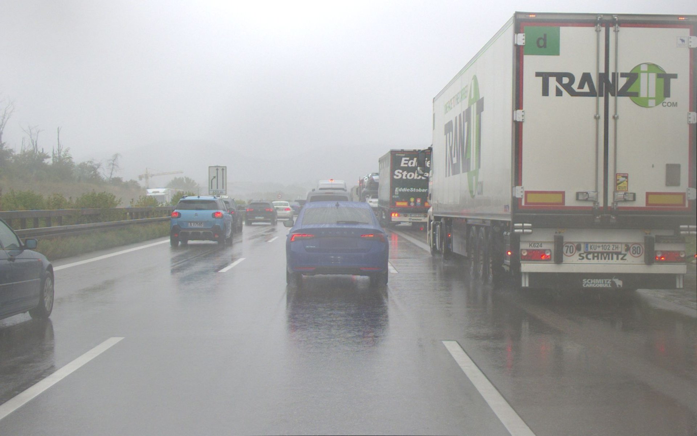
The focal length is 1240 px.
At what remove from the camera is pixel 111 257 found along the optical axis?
103ft

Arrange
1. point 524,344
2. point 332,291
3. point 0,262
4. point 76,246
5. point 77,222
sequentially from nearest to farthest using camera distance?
point 0,262 → point 524,344 → point 332,291 → point 76,246 → point 77,222

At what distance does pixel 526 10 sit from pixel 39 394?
9643mm

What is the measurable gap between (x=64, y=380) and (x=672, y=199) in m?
9.60

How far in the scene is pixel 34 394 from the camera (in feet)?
31.4

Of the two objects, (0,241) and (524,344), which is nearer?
(0,241)

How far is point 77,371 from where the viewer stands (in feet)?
35.0

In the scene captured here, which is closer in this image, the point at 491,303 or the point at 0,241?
the point at 0,241

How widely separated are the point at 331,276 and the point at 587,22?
6.05 m

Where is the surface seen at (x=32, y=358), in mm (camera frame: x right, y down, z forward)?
(-3005, 1379, 11918)

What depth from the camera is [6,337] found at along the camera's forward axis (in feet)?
38.6

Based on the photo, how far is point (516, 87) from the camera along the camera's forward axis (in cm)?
1688

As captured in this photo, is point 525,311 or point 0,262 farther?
point 525,311

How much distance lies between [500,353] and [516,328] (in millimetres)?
422

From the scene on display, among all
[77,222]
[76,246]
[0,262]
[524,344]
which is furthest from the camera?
[77,222]

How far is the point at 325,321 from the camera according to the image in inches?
799

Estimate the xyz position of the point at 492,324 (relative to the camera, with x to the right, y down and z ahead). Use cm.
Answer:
(199, 150, 1693)

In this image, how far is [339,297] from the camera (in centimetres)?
2032

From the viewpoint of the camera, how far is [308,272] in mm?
20259

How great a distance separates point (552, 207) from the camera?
16.9 metres

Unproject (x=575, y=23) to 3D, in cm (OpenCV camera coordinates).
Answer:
(312, -256, 1689)

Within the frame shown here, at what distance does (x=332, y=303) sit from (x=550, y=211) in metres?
4.71

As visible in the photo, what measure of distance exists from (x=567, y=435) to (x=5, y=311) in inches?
234
